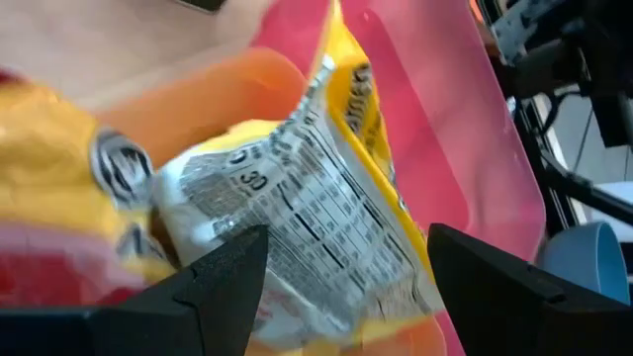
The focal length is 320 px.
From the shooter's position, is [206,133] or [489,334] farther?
[206,133]

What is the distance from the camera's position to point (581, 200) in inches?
17.10

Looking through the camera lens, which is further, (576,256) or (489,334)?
(576,256)

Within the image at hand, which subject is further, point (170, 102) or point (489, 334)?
point (170, 102)

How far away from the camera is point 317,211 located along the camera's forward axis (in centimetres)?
10.9

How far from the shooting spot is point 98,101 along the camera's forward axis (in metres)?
0.146

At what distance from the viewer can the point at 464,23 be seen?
256 millimetres

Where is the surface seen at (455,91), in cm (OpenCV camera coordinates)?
(12.4, -8.2, 29.1)

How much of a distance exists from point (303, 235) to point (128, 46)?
0.132 m

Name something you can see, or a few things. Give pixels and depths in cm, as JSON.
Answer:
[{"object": "yellow ramen packet", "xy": [326, 227], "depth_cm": 11.2}]

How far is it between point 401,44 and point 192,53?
0.193m

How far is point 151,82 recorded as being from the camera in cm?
16.2

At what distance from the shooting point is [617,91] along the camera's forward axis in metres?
0.347

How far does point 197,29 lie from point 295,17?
0.236 ft

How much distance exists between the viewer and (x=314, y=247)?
112 millimetres

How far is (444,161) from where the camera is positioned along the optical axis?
0.321m

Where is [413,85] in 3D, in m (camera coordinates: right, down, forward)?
(0.090, -0.091, 0.303)
